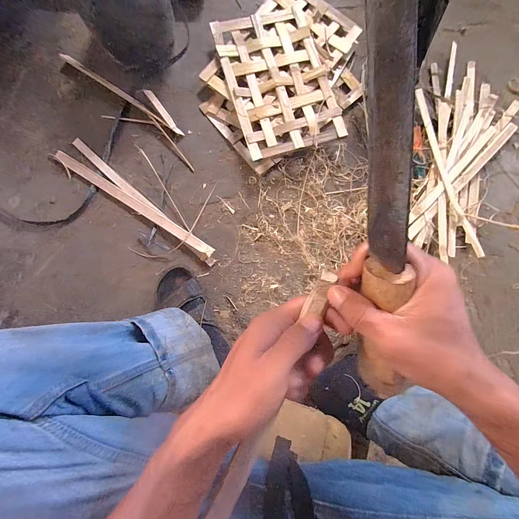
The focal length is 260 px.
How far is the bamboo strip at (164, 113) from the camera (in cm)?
60.5
